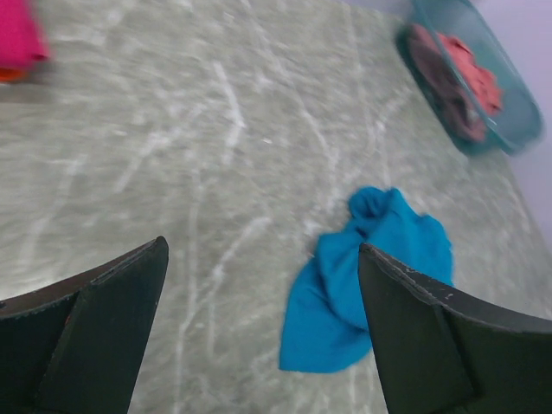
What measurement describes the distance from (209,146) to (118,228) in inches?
5.55

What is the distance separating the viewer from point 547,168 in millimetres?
712

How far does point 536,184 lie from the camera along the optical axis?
729mm

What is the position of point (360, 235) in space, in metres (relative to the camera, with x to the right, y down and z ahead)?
(0.104, 0.035, 0.418)

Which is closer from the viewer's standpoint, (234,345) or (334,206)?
(234,345)

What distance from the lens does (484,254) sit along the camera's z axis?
590 millimetres

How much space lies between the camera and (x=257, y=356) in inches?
13.56

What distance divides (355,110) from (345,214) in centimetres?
19.2

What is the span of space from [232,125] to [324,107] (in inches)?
6.59

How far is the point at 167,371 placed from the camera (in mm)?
302

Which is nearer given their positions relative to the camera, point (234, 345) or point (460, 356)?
point (460, 356)

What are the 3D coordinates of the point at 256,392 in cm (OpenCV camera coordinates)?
(-1.9, 18.4, 33.2)

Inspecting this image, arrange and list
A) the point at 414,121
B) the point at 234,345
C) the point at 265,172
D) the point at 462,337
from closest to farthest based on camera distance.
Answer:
the point at 462,337, the point at 234,345, the point at 265,172, the point at 414,121

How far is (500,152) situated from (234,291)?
0.701m

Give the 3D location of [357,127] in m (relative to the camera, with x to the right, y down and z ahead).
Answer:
(0.131, -0.126, 0.542)

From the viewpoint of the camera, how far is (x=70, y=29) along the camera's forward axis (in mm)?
368

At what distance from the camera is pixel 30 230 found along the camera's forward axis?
0.950ft

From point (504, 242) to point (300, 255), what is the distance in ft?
1.512

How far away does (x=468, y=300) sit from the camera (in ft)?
0.281

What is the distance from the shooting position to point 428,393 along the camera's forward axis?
0.263 feet

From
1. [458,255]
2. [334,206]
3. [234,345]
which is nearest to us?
[234,345]

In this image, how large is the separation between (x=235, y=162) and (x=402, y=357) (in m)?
0.340

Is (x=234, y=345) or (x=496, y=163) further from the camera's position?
(x=496, y=163)
